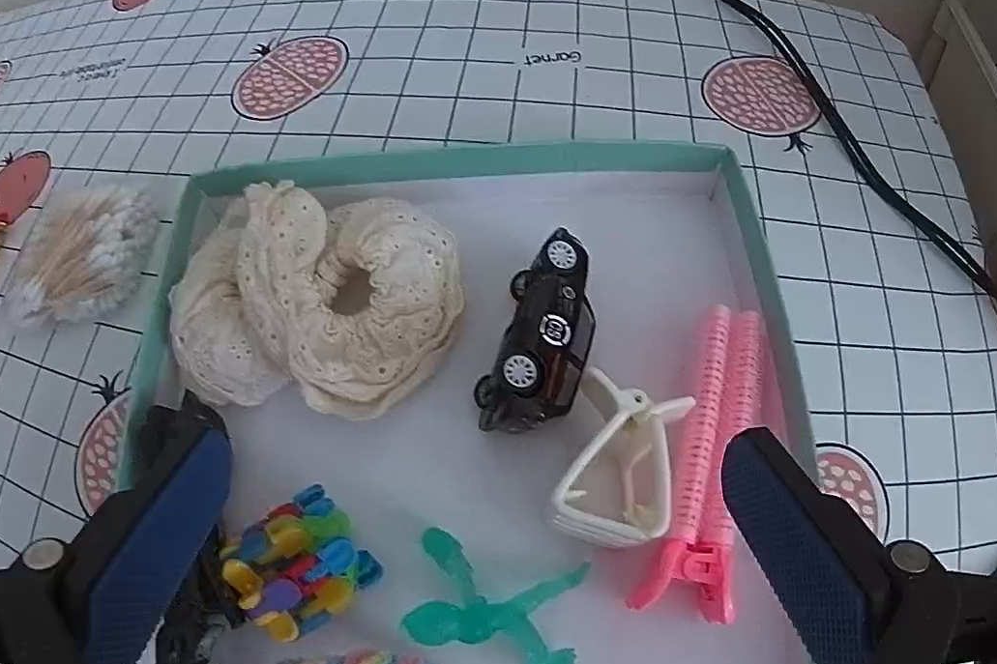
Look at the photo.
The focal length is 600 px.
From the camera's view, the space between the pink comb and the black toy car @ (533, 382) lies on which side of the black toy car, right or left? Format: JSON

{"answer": "right"}

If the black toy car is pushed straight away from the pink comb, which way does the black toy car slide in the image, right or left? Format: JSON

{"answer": "left"}

